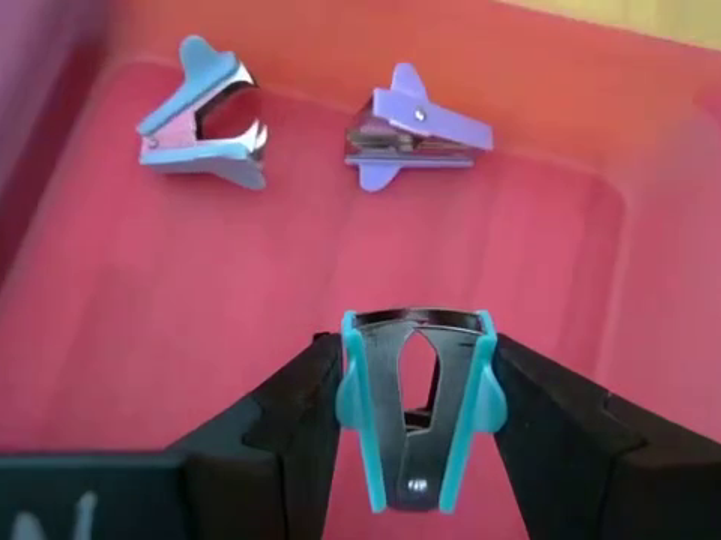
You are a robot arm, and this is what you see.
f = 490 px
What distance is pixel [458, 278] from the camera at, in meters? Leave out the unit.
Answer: 0.192
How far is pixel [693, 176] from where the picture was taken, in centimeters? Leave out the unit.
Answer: 15.8
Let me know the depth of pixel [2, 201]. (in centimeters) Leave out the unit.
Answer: 19.0
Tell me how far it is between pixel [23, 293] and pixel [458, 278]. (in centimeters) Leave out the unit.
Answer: 17.4
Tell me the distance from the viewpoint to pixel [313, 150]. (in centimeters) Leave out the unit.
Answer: 20.6
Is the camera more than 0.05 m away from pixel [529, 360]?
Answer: Yes
